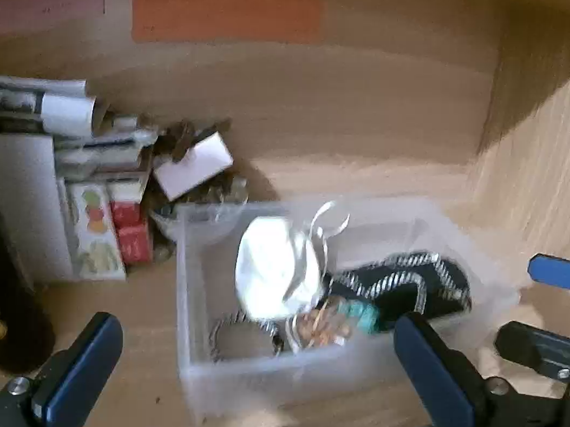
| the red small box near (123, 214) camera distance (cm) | 27.7 |
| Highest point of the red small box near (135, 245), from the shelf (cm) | 5.0 |
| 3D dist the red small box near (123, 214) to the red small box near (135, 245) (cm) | 3.6 |
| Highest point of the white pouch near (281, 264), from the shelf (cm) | 7.5 |
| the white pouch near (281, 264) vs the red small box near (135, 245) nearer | white pouch |
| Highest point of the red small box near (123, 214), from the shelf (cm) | 7.6 |
